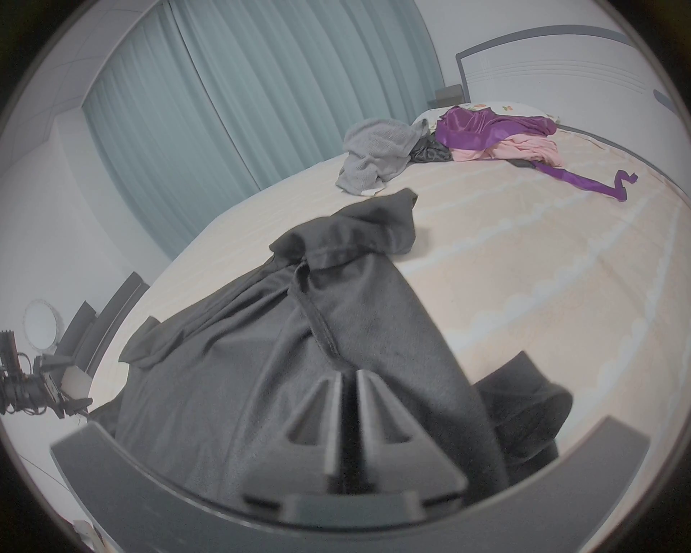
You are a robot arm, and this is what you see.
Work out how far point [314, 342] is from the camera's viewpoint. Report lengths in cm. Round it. 12
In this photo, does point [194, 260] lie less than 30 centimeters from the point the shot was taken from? no
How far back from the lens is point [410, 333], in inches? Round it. 4
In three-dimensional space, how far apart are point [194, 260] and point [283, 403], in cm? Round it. 63
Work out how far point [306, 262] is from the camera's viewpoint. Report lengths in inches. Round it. 7
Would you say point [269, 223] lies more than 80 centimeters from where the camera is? no
